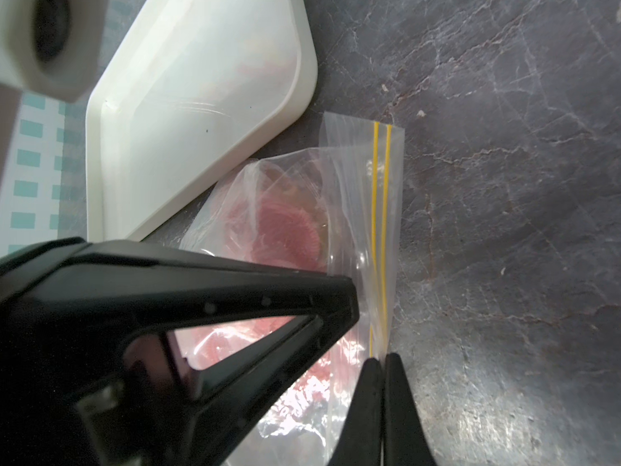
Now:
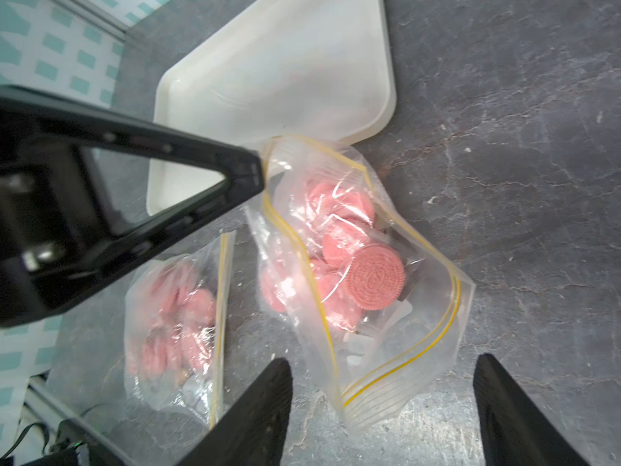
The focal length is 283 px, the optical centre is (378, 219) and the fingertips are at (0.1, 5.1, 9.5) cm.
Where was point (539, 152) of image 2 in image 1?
[526, 94]
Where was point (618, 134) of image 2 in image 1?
out of view
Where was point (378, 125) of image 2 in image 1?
[295, 105]
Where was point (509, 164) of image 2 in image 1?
[483, 123]
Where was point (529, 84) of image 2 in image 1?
out of view
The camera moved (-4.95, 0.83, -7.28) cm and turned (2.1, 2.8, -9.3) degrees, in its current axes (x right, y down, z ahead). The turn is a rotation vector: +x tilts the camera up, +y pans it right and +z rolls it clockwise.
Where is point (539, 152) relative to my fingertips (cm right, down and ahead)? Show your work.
Match in image 1: (526, 94)
Lens distortion: small
With the camera's turn undone = (526, 94) rotated by (-2.1, -2.8, 9.3) degrees = (524, 132)
Shift in y = 132 - 152 = -20 px
Pixels from centre = 132 - 219 = -87 px
Depth = (focal length × move down - pixels from centre × move ahead) / shift = (283 × 0.83 - (-87) × (-7.28)) / (-20) = (234.89 - 633.36) / (-20) = -398.47 / (-20) = 19.9 cm
Right of the camera ≈ 11.4 cm
Down from the camera ≈ -4.4 cm
Offset = (right, down, depth) - fingertips = (11.4, -4.4, 19.9) - (0.1, 5.1, 9.5) = (11.3, -9.5, 10.4) cm
Would closing now pinch that exact spot? no
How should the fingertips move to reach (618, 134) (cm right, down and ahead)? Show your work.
Match in image 1: out of view, so can't triangulate
Depth ≈ 18.5 cm
Right of the camera ≈ 15.8 cm
Down from the camera ≈ -5.2 cm
Offset = (right, down, depth) - fingertips = (15.8, -5.2, 18.5) - (0.1, 5.1, 9.5) = (15.7, -10.3, 9.0) cm
Would closing now pinch that exact spot? no
